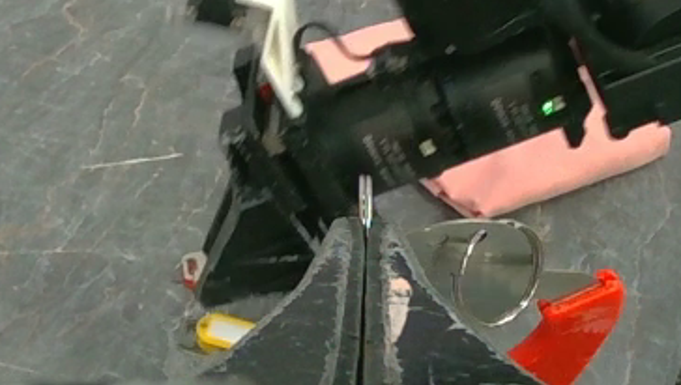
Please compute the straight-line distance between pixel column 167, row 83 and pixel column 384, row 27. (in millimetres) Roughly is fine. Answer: About 201 mm, straight-line.
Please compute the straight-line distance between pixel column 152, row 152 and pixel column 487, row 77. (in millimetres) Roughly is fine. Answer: About 324 mm, straight-line.
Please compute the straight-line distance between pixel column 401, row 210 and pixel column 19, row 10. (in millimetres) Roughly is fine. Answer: About 376 mm, straight-line.
